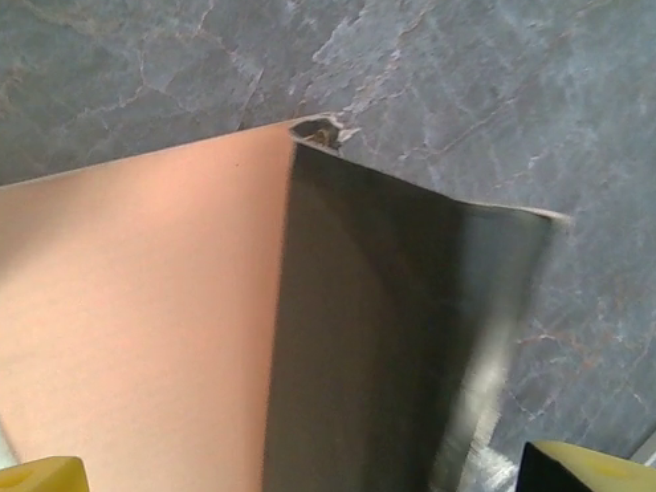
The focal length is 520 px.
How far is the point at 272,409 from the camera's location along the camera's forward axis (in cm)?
18.3

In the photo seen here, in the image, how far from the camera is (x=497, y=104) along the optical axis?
0.767ft

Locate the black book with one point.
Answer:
(392,354)

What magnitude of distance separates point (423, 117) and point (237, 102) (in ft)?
0.259

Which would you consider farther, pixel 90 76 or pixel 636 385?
pixel 636 385

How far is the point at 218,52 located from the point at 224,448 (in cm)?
13.7

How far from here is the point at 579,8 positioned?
0.253m

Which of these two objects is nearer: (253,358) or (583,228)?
(253,358)

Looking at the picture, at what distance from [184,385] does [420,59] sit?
0.498ft

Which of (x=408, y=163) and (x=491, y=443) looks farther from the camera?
(x=491, y=443)

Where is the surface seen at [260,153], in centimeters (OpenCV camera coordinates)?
(-2.3, -3.2, 18.0)

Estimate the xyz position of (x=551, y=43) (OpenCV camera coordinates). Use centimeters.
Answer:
(10.1, -9.1, 24.7)

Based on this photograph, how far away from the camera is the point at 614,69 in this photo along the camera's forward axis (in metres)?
0.271

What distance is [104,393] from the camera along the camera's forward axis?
160mm

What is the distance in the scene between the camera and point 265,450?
0.187 metres

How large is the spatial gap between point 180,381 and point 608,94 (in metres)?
0.246

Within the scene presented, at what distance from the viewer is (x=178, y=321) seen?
17.1 cm

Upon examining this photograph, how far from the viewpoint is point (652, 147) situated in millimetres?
296

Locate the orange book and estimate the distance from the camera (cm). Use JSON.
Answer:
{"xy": [115, 354], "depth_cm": 16.1}
